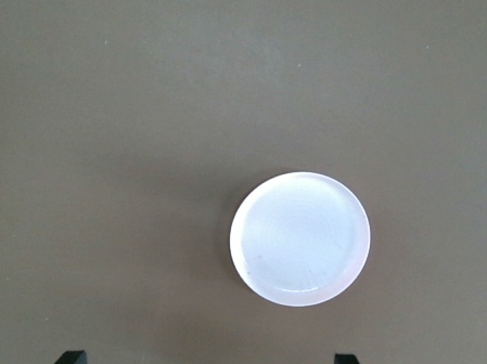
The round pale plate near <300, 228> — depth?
Approx. 22.2 inches
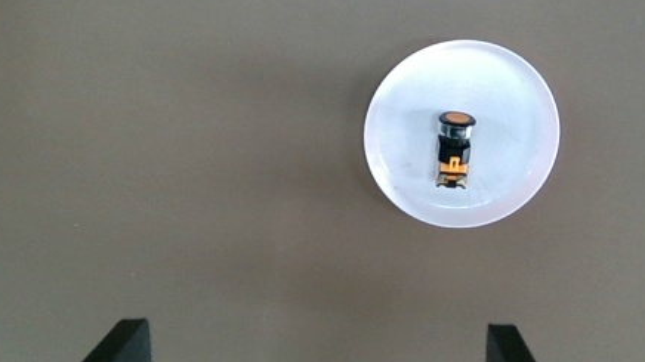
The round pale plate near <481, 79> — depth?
Approx. 21.3 inches
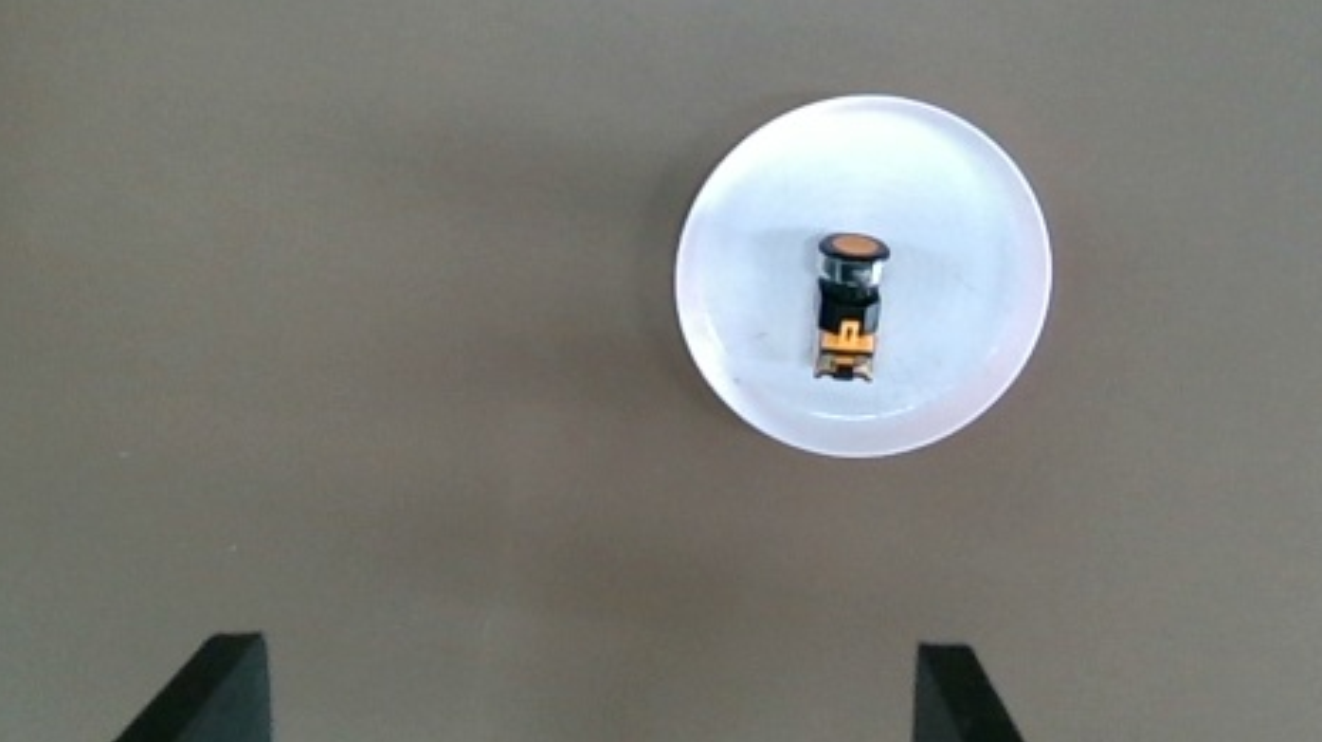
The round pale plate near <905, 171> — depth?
Approx. 21.3 inches
